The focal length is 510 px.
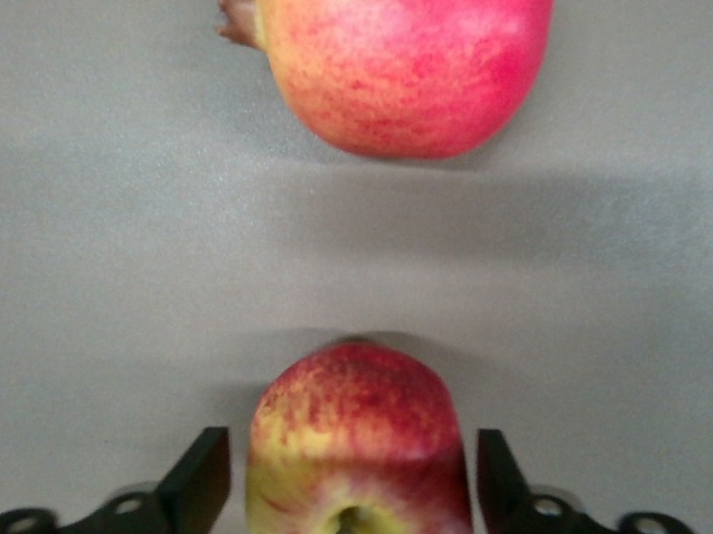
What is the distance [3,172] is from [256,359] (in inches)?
4.42

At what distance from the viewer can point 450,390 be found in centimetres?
18.8

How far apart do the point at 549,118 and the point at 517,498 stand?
4.92 inches

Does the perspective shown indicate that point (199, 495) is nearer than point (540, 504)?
No

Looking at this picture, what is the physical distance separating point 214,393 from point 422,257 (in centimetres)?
9.4

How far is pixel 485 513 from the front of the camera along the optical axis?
0.136 m

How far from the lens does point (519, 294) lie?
0.182 metres

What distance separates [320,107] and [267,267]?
0.076m

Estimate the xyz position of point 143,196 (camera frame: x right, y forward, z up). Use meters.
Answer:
(-0.076, 0.185, 0.025)

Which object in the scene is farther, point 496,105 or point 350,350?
point 350,350

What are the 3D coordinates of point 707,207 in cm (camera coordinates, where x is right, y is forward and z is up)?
(12.6, 17.4, 2.2)

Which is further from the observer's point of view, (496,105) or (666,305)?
(666,305)

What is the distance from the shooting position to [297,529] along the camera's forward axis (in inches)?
4.87

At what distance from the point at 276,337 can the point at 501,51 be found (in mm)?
124

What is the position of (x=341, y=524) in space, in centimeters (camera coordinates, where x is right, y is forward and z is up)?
(-0.4, 12.9, -6.7)

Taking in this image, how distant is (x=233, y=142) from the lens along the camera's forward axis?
0.592ft

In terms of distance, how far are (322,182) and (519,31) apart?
8.6 centimetres

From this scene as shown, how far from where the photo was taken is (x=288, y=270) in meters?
0.186

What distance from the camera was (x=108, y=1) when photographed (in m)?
0.176

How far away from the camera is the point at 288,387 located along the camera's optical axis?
0.455 feet

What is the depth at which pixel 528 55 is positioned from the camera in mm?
120

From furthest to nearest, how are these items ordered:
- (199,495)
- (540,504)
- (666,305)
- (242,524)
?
1. (242,524)
2. (666,305)
3. (199,495)
4. (540,504)

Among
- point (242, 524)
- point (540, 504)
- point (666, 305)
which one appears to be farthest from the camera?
point (242, 524)
